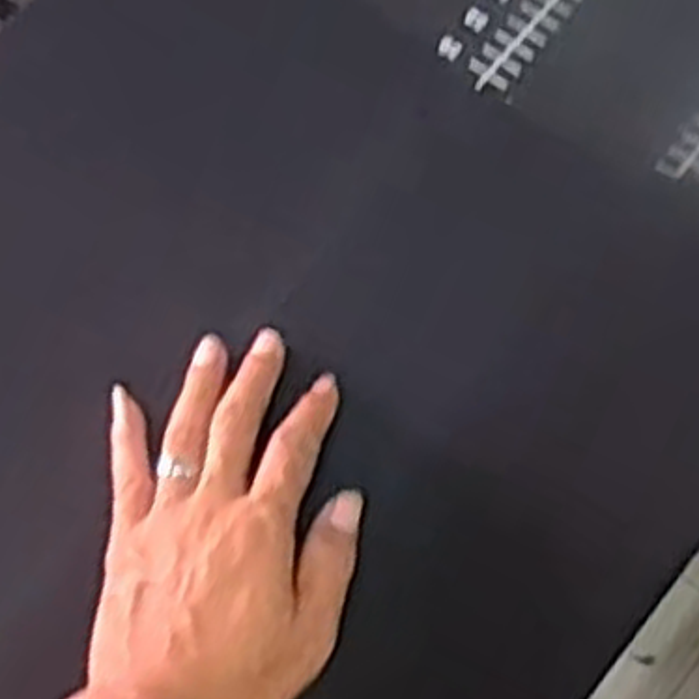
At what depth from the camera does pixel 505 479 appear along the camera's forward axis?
0.53m

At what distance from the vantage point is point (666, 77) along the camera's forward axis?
0.60m

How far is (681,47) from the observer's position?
60.2 centimetres

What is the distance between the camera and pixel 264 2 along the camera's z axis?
61.3 centimetres

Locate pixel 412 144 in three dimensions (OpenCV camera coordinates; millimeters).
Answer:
(29, -93, 588)

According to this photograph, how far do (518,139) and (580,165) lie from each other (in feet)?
0.10

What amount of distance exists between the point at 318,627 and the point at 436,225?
0.631 feet

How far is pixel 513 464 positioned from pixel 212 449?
127mm

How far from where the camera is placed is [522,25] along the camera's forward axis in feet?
2.00

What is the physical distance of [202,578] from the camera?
0.48 metres

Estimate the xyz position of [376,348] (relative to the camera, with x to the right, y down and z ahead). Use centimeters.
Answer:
(1.2, 0.0, 55.6)

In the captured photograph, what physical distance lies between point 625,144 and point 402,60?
11.0 centimetres

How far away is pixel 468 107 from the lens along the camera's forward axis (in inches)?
23.37

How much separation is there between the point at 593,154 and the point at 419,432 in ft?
0.51

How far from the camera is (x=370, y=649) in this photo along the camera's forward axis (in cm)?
51.1

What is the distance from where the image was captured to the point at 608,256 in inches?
22.11

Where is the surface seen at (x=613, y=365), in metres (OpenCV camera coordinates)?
(0.114, 0.007, 0.545)
